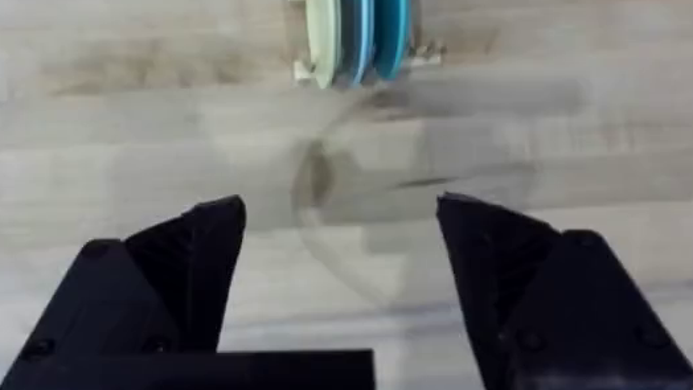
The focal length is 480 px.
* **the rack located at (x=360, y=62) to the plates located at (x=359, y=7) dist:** 3.8cm
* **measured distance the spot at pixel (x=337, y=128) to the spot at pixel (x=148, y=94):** 17.3cm
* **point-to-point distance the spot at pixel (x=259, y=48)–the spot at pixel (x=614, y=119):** 32.4cm
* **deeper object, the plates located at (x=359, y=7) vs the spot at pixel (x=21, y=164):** the spot at pixel (x=21, y=164)
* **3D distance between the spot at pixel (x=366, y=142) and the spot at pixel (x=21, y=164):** 31.3cm
